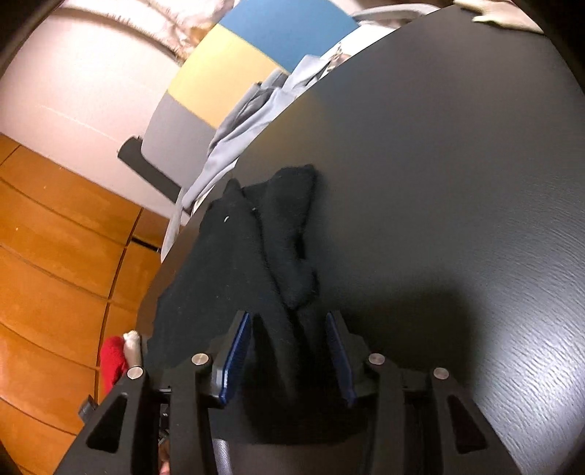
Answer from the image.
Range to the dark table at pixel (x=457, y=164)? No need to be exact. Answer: Looks like 9 cm.
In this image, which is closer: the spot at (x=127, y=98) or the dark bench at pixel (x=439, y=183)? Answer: Should be the dark bench at pixel (x=439, y=183).
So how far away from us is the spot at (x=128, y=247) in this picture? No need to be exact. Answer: I'd say 115 cm.
